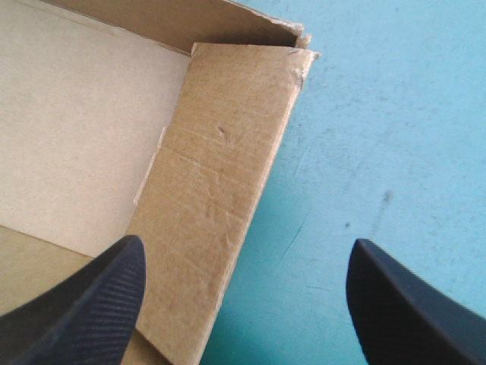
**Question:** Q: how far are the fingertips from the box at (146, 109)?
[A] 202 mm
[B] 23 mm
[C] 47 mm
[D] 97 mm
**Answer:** A

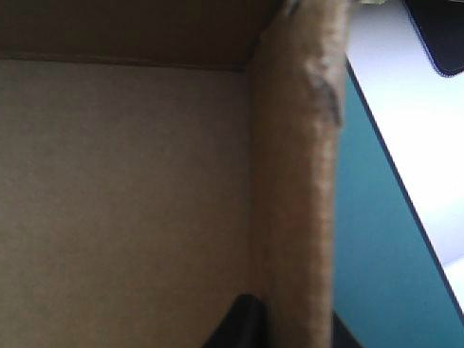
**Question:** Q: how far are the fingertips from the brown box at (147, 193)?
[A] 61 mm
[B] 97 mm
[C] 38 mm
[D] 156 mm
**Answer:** A

